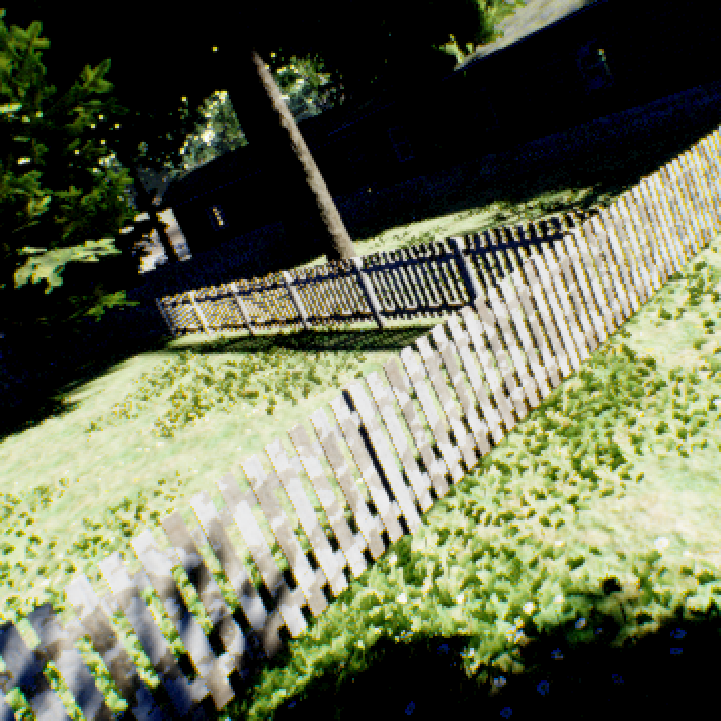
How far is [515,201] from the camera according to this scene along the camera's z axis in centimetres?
1812

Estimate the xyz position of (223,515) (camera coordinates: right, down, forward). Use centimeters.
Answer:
(-87, 97, 447)

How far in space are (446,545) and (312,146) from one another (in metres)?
37.1

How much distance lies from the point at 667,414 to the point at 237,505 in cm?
347

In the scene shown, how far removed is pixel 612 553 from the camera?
4218 millimetres

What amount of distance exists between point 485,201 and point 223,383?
40.0 ft

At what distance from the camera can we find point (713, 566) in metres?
3.72

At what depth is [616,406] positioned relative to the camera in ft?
18.9

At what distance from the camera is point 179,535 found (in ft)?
14.0

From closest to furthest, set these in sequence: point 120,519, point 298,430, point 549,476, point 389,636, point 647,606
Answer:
point 647,606, point 389,636, point 298,430, point 549,476, point 120,519

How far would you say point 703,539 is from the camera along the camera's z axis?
3982 mm

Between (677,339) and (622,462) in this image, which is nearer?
(622,462)

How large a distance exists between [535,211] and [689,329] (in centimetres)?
983

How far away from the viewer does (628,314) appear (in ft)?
23.6

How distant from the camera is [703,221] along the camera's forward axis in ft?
27.2

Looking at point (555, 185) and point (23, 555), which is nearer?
point (23, 555)

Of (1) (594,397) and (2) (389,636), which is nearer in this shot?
(2) (389,636)

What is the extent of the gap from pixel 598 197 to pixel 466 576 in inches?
469

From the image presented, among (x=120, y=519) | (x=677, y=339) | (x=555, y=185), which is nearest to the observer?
(x=677, y=339)

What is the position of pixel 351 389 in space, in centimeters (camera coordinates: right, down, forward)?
(-5, 20, 499)

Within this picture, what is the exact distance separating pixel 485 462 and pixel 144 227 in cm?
1605

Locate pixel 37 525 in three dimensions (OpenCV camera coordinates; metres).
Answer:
(-4.25, 2.10, 9.38)

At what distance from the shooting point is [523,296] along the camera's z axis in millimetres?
6141
